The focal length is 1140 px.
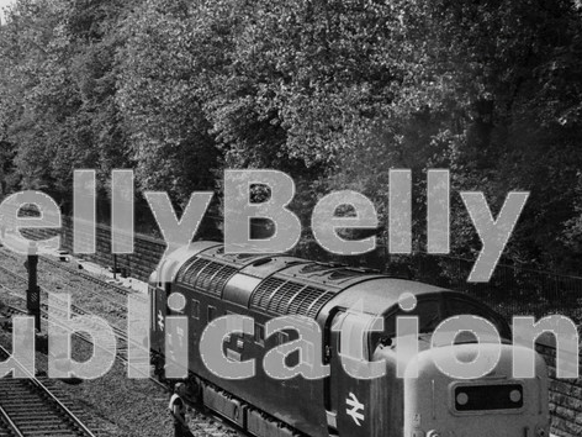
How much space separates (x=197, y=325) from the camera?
74.1ft

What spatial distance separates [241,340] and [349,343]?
15.2 feet

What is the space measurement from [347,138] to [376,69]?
2224 millimetres

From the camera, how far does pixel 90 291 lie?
4288cm

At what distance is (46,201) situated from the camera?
64.1 meters

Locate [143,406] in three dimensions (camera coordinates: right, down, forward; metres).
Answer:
(-3.17, 4.05, 24.39)

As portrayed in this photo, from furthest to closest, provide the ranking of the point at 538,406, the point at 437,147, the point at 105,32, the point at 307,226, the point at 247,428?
the point at 105,32 → the point at 307,226 → the point at 437,147 → the point at 247,428 → the point at 538,406

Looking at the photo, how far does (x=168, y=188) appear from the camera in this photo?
145 feet

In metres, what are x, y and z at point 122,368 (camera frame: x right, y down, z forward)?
(-4.26, 3.79, 28.67)

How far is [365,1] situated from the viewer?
26663 millimetres

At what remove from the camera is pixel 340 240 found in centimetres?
3031

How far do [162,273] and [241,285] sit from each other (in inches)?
211

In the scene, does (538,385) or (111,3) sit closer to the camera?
(538,385)

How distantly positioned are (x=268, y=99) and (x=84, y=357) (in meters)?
8.60

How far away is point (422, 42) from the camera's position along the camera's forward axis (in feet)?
81.3

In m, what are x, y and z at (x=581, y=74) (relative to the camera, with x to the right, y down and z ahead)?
(5.81, -2.87, 23.21)

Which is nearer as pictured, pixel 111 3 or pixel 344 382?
pixel 344 382

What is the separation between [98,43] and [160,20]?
725 inches

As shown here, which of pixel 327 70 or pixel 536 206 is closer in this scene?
pixel 536 206

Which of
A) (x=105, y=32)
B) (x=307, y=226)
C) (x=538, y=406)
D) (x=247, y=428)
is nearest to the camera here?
(x=538, y=406)

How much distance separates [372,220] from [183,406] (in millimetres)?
9873

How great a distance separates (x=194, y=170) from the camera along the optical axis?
42.4 m

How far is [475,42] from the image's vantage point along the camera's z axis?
2395 centimetres
